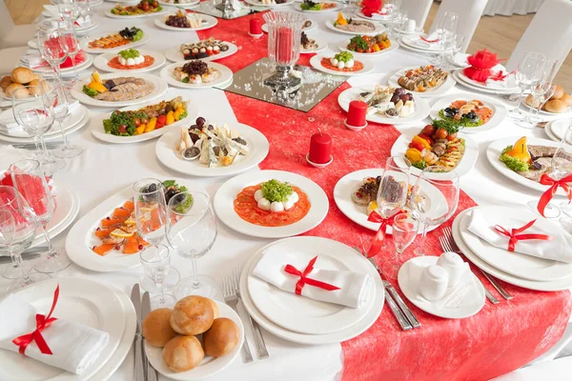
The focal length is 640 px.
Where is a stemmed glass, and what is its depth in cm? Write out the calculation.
Location: (40, 209)
Edge pixels: (25, 159), (57, 270)
Apparent size = √((57 − 25)² + (270 − 159)²) = 116 px
Real size ≈ 24.0 cm
Depth = focal length × real size ÷ apparent size = 640 × 24.0 ÷ 116 = 132.4 cm
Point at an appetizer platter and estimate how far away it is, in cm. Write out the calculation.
Location: (111, 232)
Edge pixels: (75, 263), (173, 180)
Apparent size = √((173 − 75)² + (263 − 180)²) = 128 px
Real size ≈ 26.9 cm
Depth = focal length × real size ÷ apparent size = 640 × 26.9 ÷ 128 = 134.5 cm
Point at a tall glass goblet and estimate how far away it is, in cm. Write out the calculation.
Location: (193, 238)
Edge pixels: (189, 190), (197, 294)
Apparent size = √((197 − 189)² + (294 − 190)²) = 104 px
Real size ≈ 19.9 cm
Depth = focal length × real size ÷ apparent size = 640 × 19.9 ÷ 104 = 122.5 cm
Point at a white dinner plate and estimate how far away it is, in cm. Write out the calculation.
Location: (311, 337)
Edge pixels: (240, 284), (377, 316)
Apparent size = √((377 − 240)² + (316 − 284)²) = 141 px
Real size ≈ 25.5 cm
Depth = focal length × real size ÷ apparent size = 640 × 25.5 ÷ 141 = 115.7 cm
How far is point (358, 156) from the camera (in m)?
1.70
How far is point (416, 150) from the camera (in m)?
1.66
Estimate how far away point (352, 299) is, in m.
1.17
